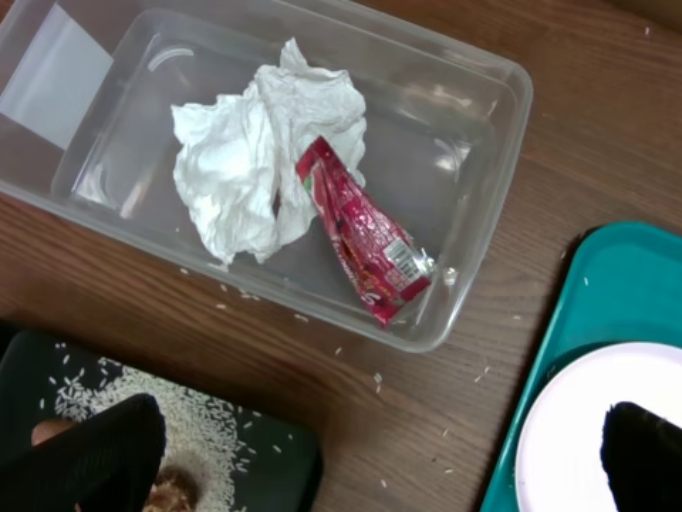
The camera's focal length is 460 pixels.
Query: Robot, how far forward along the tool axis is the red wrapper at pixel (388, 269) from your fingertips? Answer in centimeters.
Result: 23.4 centimeters more.
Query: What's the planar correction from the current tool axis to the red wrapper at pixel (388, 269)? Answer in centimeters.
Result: Move 0.2 centimeters to the right and 8.7 centimeters down.
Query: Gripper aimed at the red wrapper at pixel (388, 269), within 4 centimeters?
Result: no
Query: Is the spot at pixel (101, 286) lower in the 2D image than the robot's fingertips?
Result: No.
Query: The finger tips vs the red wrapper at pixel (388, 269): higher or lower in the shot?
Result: In the shot, the finger tips appear lower than the red wrapper at pixel (388, 269).
